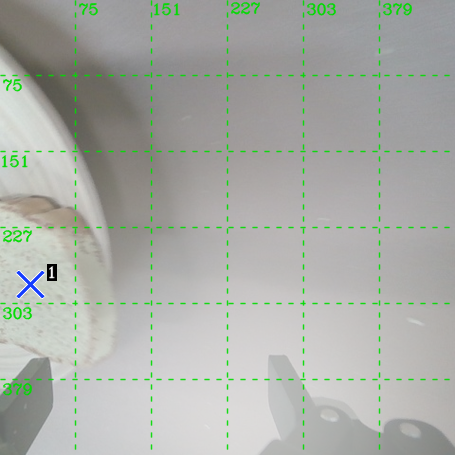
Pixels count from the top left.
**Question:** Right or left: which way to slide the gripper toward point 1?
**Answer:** left

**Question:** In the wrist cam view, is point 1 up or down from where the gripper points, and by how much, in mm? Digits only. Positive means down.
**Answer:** -16

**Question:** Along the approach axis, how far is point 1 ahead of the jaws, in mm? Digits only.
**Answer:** 71

